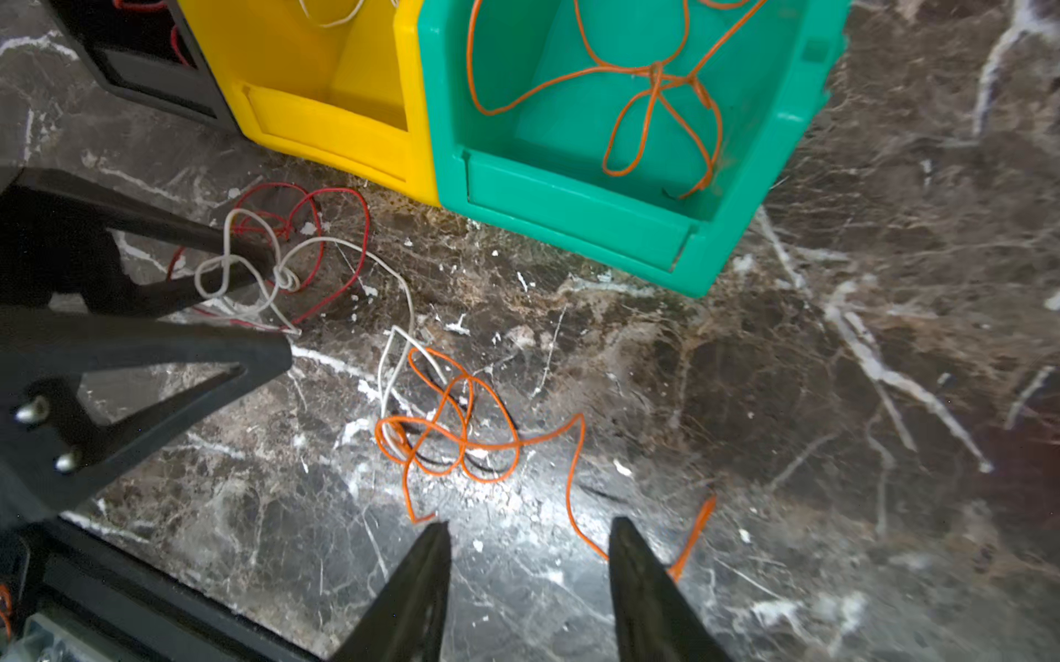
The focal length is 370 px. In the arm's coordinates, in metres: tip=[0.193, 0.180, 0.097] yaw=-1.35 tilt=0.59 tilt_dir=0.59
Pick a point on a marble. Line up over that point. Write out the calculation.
Marble: at (848, 394)
Spot straight below the gripper: (573, 456)
Offset right in the picture ≈ 0.118 m
Offset up in the picture ≈ 0.031 m
Picture right, in the arm's axes = (cos(yaw), sin(yaw)) = (cos(-1.35), sin(-1.35)) = (0.219, -0.976)
Picture up, in the arm's axes = (-sin(yaw), cos(yaw)) = (0.976, 0.219)
Move = offset right × picture right + offset up × picture up = 0.118 × (0.219, -0.976) + 0.031 × (0.976, 0.219) = (0.056, -0.108) m
Goal = tip + move = (0.193, 0.180) + (0.056, -0.108) = (0.249, 0.072) m
Length of the move = √(0.056² + (-0.108)²) = 0.122 m
Lined up before the move (within 0.02 m)? 0.122 ≥ 0.02, so no
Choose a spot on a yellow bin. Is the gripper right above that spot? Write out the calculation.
Yellow bin: at (340, 90)
Spot straight below the gripper: (573, 456)
Offset right in the picture ≈ -0.134 m
Offset up in the picture ≈ 0.191 m
Picture right, in the arm's axes = (cos(yaw), sin(yaw)) = (cos(-1.35), sin(-1.35)) = (0.219, -0.976)
Picture up, in the arm's axes = (-sin(yaw), cos(yaw)) = (0.976, 0.219)
Move = offset right × picture right + offset up × picture up = -0.134 × (0.219, -0.976) + 0.191 × (0.976, 0.219) = (0.157, 0.173) m
Goal = tip + move = (0.193, 0.180) + (0.157, 0.173) = (0.350, 0.353) m
Length of the move = √(0.157² + 0.173²) = 0.234 m
Lined up (within 0.02 m)? 0.234 ≥ 0.02, so no
